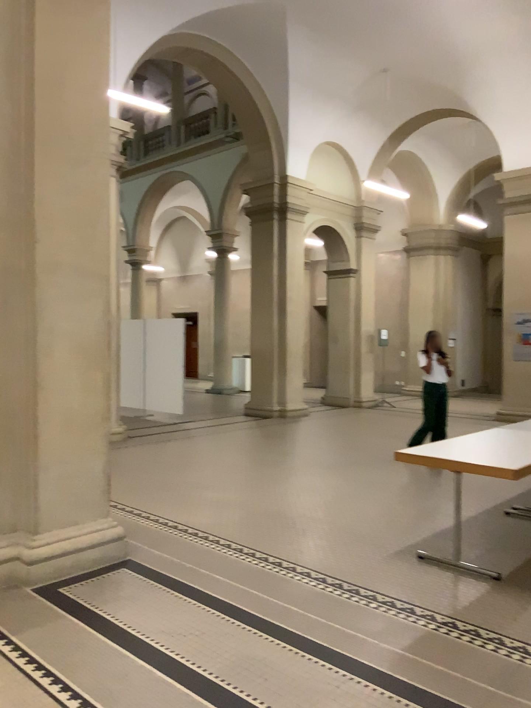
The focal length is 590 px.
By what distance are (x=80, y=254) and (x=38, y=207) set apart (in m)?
0.38

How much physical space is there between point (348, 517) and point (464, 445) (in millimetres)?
1114

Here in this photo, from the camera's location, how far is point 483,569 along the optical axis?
12.6 feet

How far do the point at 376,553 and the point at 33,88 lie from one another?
386cm

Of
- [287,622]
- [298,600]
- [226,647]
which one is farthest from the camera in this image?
[298,600]

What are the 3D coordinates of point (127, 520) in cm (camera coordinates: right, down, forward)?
(-110, 132, 465)

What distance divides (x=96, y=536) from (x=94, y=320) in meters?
1.44

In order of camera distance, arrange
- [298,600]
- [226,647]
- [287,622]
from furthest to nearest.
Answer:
[298,600]
[287,622]
[226,647]

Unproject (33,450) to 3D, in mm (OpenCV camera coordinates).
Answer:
(-1497, 634, 3789)

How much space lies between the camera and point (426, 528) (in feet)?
15.1

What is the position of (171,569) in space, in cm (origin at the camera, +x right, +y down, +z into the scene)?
(-62, 142, 386)

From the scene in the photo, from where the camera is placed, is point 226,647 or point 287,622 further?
point 287,622

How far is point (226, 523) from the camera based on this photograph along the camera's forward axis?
4.69m

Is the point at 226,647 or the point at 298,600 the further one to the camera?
the point at 298,600

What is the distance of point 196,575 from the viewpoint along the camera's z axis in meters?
3.78

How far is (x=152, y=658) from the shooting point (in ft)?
9.18

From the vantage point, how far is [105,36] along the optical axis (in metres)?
4.01

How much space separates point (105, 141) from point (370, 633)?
346cm

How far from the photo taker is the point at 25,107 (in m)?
3.79

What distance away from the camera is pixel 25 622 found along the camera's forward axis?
313cm

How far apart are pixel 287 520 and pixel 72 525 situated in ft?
5.65

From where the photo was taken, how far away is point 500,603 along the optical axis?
338 cm
